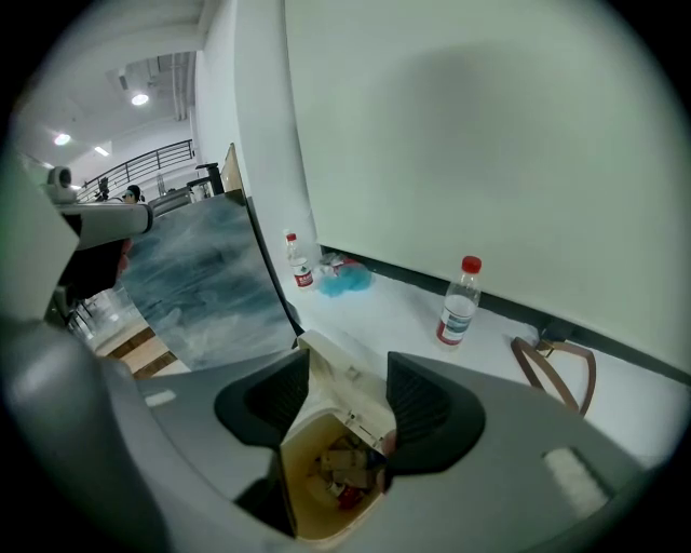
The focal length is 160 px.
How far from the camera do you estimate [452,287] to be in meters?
0.268

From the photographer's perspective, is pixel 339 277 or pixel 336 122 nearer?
pixel 336 122

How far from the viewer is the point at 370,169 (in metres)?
0.387

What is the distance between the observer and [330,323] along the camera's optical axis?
0.466m

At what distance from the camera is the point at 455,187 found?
273mm

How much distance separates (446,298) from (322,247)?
1.983ft

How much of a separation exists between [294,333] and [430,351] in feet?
2.245

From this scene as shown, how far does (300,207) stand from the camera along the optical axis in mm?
636

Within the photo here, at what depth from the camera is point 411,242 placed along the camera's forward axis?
0.406m

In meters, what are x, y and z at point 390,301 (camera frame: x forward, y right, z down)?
(0.502, 0.132, 0.094)

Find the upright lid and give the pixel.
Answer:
(323,363)

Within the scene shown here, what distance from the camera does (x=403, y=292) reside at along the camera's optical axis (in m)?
0.533

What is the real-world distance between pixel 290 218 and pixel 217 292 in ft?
1.301

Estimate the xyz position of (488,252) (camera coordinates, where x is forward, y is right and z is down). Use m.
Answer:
(0.276, 0.290, -0.041)

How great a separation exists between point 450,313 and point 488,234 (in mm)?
178

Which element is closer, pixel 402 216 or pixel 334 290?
pixel 402 216

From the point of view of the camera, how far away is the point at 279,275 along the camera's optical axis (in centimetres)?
66.2
